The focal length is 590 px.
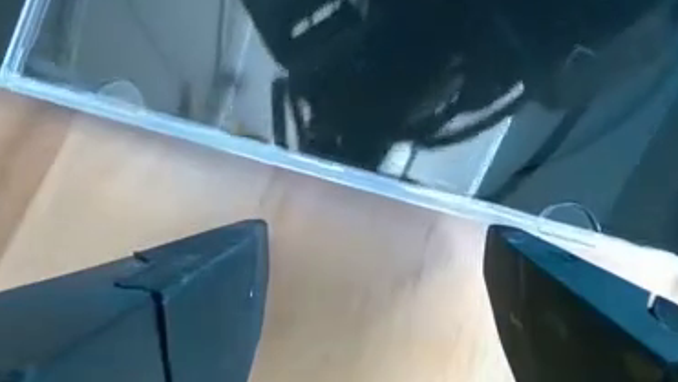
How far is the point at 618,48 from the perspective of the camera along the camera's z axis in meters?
0.129

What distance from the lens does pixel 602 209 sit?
122 mm

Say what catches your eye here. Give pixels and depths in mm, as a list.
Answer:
- black jewel case [410,15]: 127 mm

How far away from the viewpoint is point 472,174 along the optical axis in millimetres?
120

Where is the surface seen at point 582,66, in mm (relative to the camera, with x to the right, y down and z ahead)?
(53, -27, 127)

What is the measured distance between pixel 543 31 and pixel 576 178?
0.033 meters

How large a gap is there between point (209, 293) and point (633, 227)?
0.090m

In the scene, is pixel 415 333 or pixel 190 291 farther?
pixel 415 333

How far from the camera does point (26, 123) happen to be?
0.114 metres

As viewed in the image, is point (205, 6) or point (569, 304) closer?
point (569, 304)

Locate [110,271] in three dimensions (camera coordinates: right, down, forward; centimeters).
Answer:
(-2.8, 1.0, 7.3)

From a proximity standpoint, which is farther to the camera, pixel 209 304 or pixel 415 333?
pixel 415 333

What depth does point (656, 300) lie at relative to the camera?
0.075 metres

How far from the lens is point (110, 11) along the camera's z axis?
0.119 metres

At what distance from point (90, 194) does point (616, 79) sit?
11.2cm

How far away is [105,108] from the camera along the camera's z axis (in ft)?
0.379

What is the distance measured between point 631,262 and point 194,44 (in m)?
0.100

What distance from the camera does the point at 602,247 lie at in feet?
0.398
